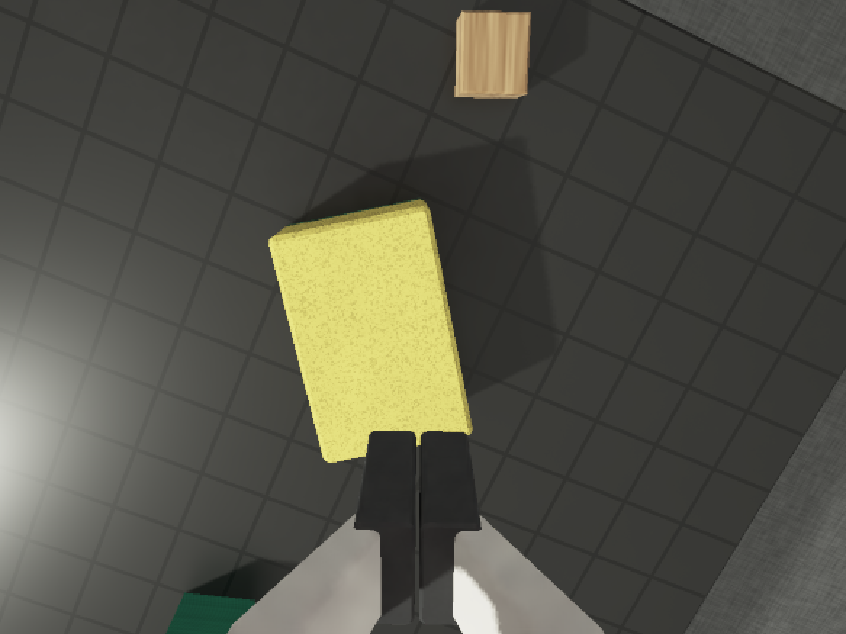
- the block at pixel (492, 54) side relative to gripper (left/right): Right
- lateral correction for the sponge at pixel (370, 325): Left by 2 centimeters
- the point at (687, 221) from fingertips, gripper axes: Right by 12 centimeters, up by 2 centimeters, forward by 17 centimeters
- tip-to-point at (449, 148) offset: Right by 1 centimeter, up by 6 centimeters, forward by 17 centimeters
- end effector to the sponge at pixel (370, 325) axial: 13 centimeters
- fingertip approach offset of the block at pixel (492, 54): 15 centimeters
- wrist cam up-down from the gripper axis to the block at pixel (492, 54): Up by 9 centimeters
